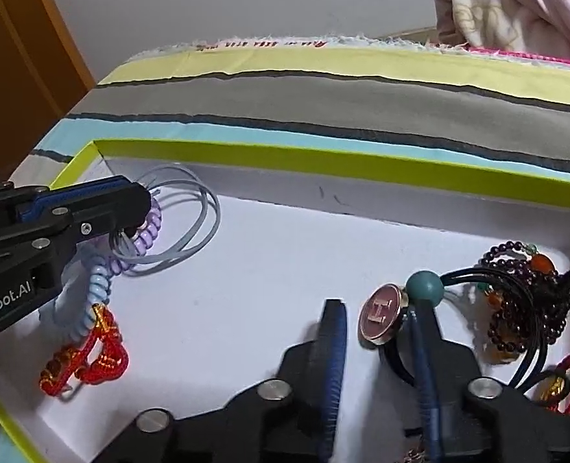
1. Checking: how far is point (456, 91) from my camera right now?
19.5 centimetres.
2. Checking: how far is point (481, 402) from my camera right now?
6.7 centimetres.
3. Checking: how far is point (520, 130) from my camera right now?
16.5 centimetres.
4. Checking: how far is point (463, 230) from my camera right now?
14.0 centimetres.
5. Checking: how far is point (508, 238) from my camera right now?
13.1 centimetres.
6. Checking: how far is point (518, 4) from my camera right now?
34.1 centimetres.
